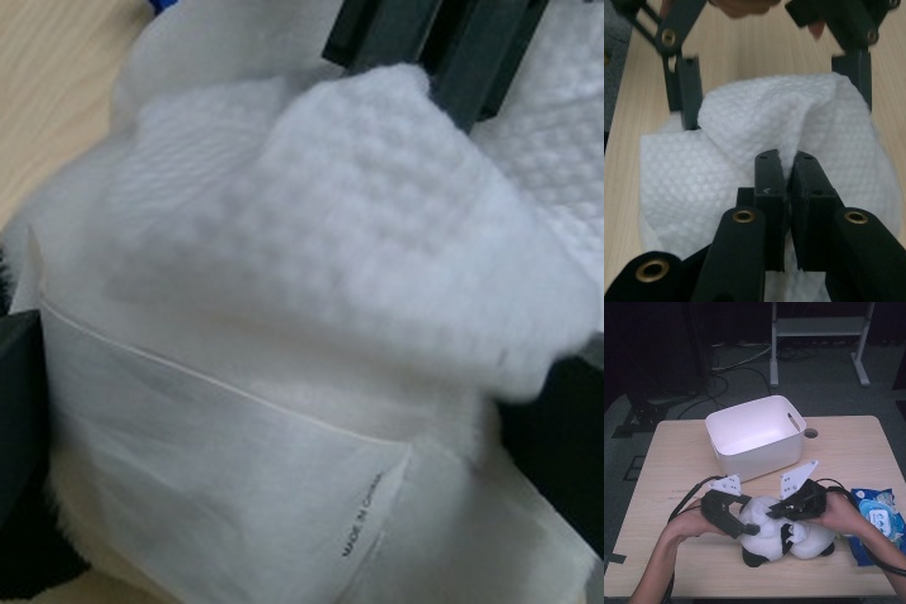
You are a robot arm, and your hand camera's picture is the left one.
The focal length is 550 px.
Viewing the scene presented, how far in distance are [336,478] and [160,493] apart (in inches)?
1.18

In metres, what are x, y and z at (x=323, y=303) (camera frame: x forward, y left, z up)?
(0.078, -0.003, 0.000)

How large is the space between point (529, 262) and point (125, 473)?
0.247ft

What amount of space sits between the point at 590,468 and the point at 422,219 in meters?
0.040

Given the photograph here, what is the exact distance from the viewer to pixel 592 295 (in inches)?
3.70

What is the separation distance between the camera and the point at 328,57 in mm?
92

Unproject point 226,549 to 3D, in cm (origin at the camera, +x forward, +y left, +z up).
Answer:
(9.3, 1.3, -4.2)

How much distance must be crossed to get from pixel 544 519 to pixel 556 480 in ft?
0.054

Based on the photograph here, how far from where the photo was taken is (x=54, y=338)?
3.15 inches

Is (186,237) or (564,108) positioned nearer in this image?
(186,237)

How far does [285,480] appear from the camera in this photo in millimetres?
90

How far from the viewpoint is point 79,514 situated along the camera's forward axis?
0.292 ft

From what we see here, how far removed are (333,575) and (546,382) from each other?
51 millimetres

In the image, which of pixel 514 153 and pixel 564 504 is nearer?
pixel 564 504

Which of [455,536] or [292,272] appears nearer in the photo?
[292,272]

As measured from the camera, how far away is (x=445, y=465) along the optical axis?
10.3cm

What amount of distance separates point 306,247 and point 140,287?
0.027 metres

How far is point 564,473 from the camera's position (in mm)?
83

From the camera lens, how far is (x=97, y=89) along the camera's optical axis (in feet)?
0.933

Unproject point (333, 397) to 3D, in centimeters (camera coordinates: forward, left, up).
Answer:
(8.9, -0.5, -1.5)

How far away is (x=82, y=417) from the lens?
0.081 metres
